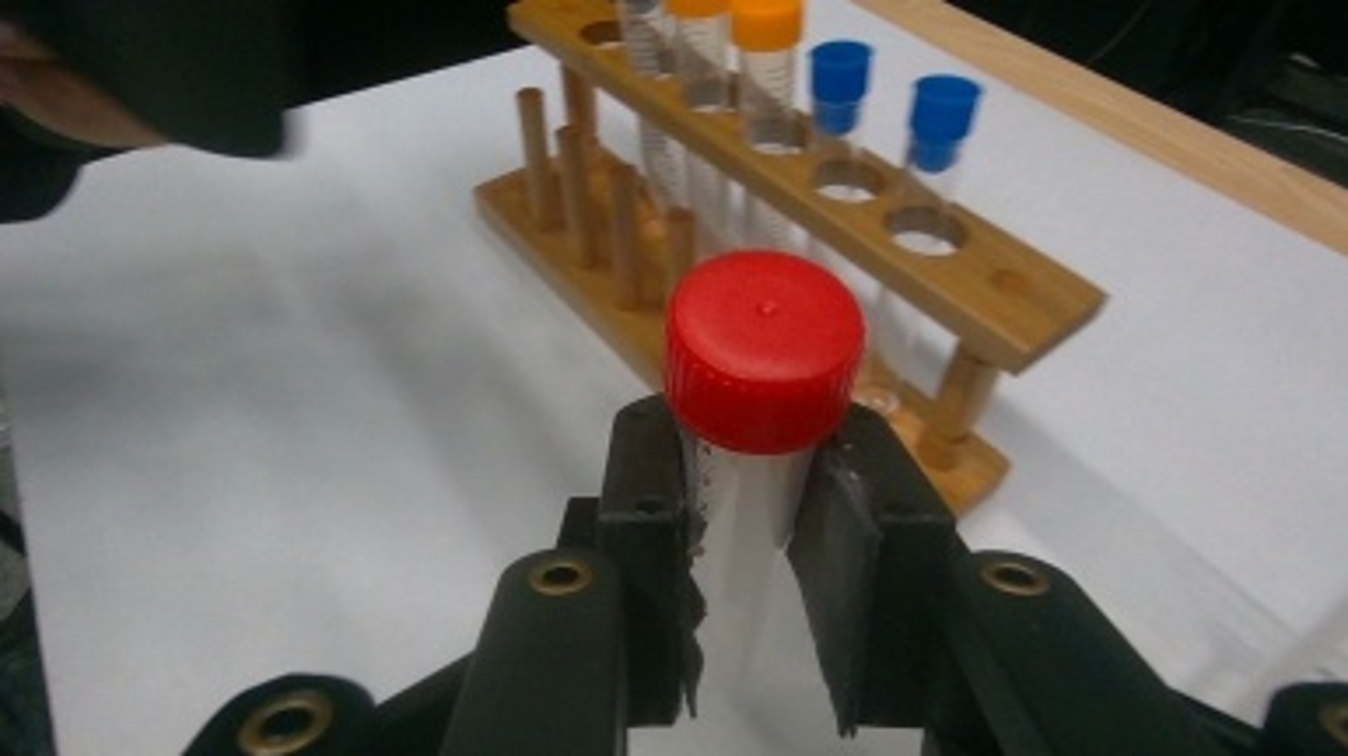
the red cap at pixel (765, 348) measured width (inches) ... 0.7
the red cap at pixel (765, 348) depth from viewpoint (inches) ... 2.6
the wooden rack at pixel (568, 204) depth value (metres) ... 0.281
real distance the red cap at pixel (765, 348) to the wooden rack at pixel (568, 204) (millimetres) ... 232
